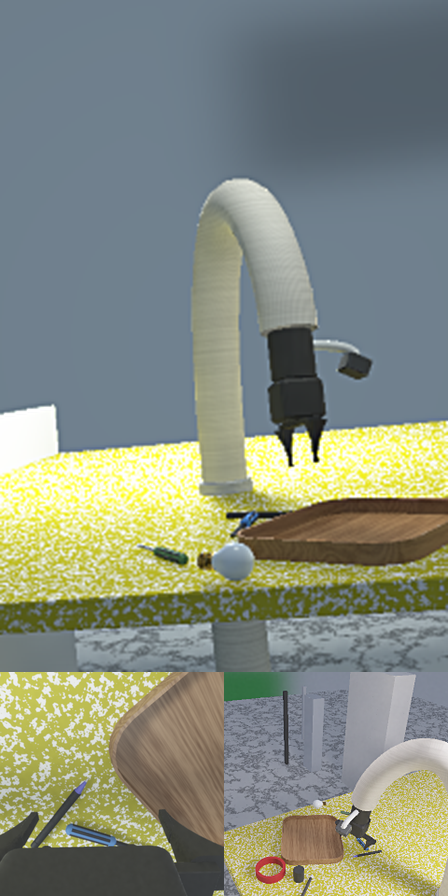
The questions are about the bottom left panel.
camera range to the tray at (198, 752) - 8 inches
the pen at (59, 815) depth (from camera) - 8 inches
farther from viewpoint the screwdriver at (92, 835) vs the surface at (152, 741) - the screwdriver at (92, 835)
